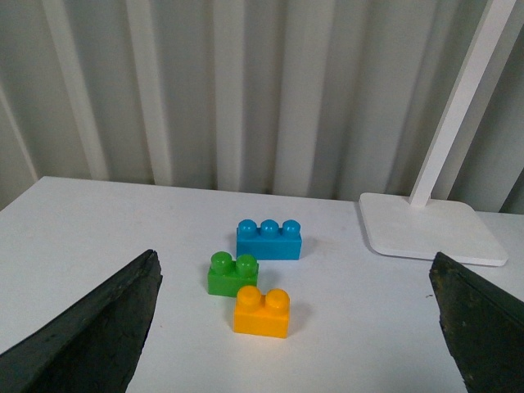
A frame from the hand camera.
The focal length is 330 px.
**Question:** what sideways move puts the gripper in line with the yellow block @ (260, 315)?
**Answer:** Left 0.9 centimetres.

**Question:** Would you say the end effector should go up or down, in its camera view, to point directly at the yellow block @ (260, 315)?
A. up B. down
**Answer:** B

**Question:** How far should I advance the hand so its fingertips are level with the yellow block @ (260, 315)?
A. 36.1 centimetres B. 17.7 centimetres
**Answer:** B

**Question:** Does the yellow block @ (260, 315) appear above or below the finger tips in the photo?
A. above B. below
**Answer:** B

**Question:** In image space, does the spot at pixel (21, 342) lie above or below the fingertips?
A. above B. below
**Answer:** B

